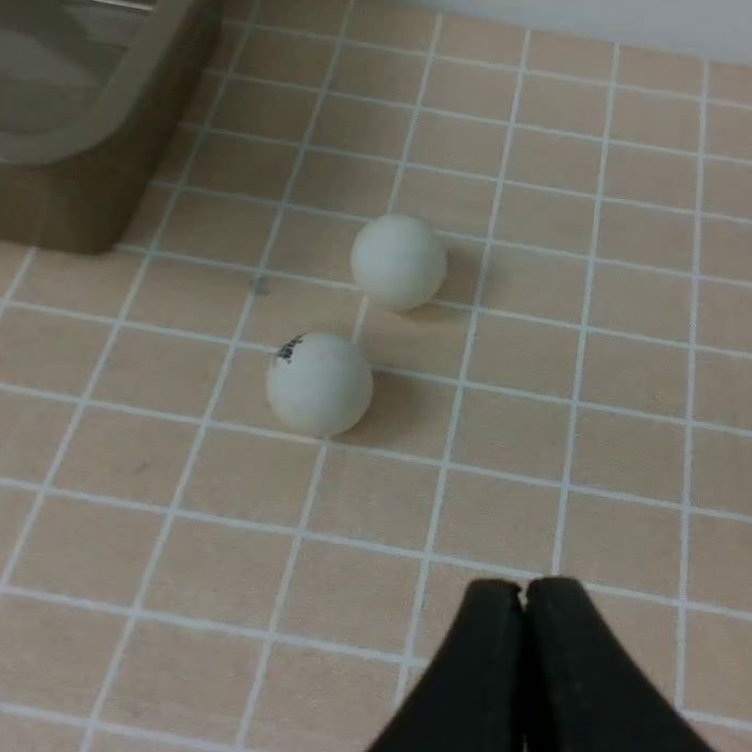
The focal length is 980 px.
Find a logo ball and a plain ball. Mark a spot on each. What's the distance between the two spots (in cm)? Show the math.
Logo ball: pixel (318, 385), depth ≈ 36.1 cm
Plain ball: pixel (396, 261), depth ≈ 39.6 cm
Gap in the image plane ≈ 5.7 cm
Depth gap = 39.6 - 36.1 = 3.5 cm
Straight-line distance = √(gap in the image plane² + depth gap²) = √(5.7² + 3.5²) = 6.7 cm
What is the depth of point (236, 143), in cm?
47.2
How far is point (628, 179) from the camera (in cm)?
48.1
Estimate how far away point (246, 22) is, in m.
0.518
